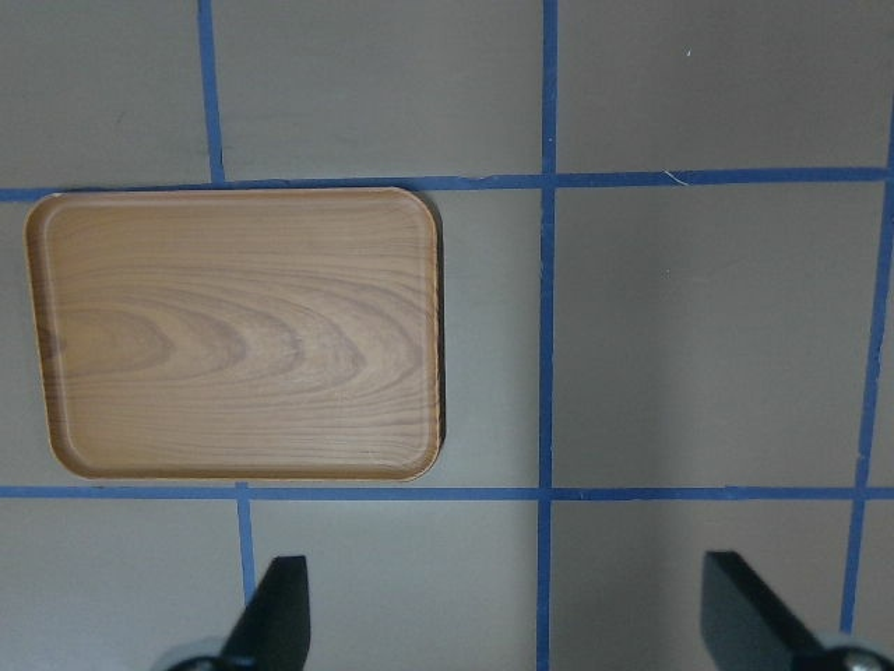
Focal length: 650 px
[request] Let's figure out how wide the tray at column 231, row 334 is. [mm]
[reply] approximately 225 millimeters
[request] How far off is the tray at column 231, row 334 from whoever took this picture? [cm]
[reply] approximately 50.1 centimeters
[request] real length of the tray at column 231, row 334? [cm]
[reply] approximately 31.5 centimeters
